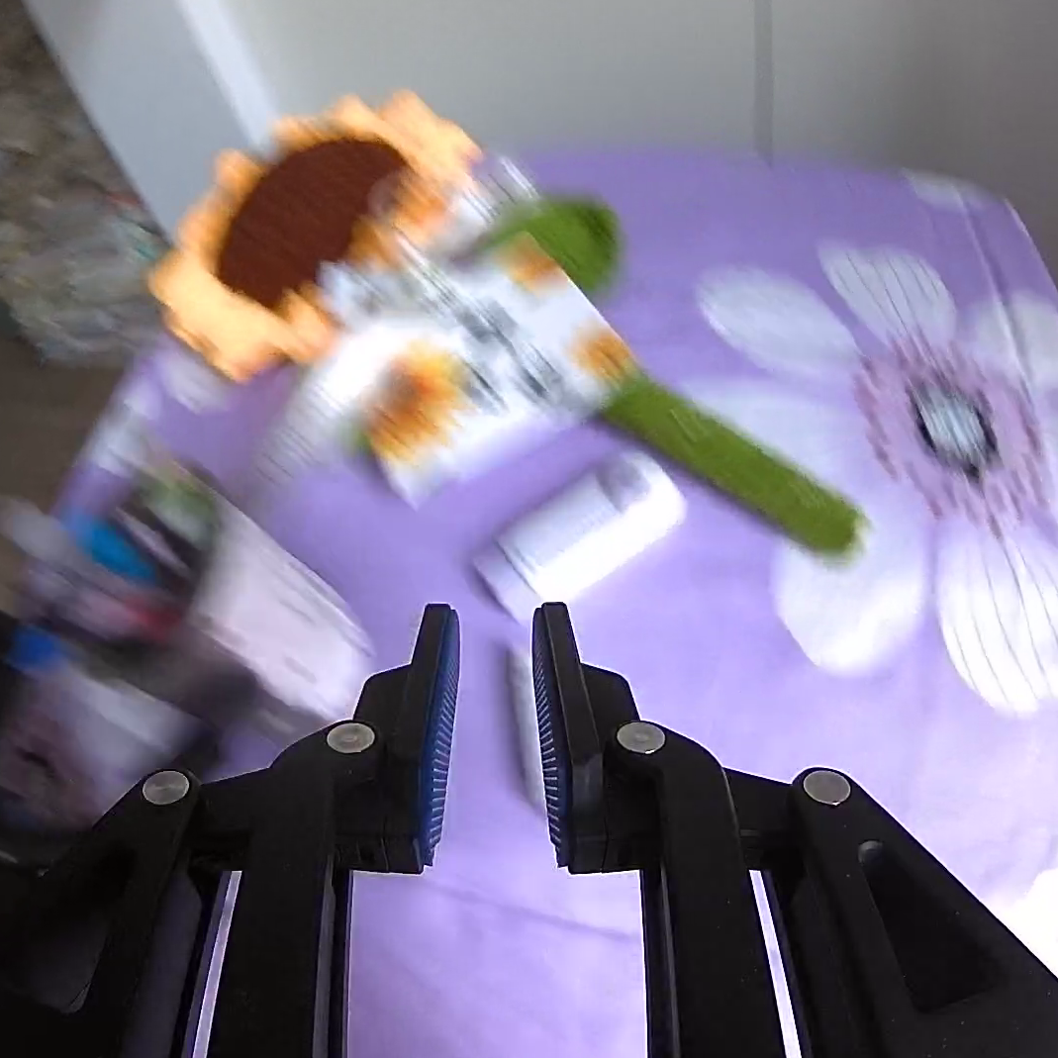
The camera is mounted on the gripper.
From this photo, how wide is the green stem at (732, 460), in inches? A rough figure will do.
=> Somewhere near 1 in.
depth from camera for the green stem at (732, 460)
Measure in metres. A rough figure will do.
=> About 0.22 m from the camera.
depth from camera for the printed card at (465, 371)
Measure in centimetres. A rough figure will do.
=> It's roughly 25 cm from the lens.
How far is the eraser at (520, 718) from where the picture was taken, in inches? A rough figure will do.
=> That's 8 in.
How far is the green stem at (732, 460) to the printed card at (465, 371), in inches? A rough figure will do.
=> Straight line: 5 in.
